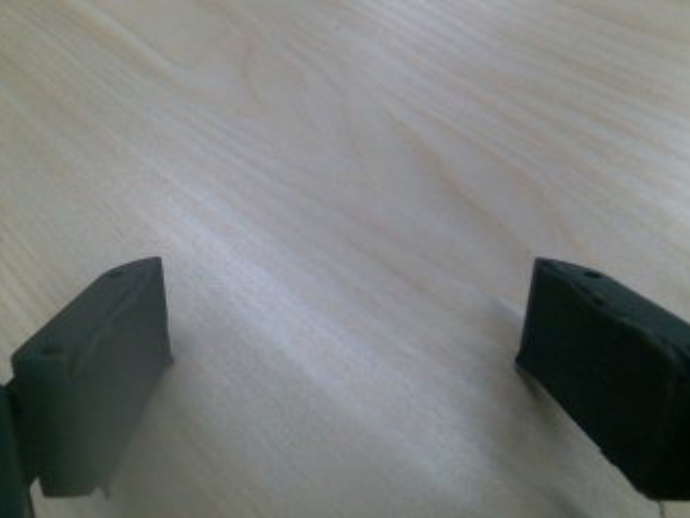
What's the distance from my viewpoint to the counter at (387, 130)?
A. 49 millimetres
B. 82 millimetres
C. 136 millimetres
C. 136 millimetres
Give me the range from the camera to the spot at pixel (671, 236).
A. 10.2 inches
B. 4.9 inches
B. 4.9 inches
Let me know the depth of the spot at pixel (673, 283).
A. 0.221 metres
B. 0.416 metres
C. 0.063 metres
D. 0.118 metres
D. 0.118 metres
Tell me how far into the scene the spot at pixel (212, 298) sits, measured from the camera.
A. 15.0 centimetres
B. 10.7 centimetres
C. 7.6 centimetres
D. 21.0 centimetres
B. 10.7 centimetres
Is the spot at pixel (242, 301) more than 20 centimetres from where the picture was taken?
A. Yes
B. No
B. No
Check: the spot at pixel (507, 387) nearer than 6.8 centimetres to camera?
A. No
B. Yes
A. No
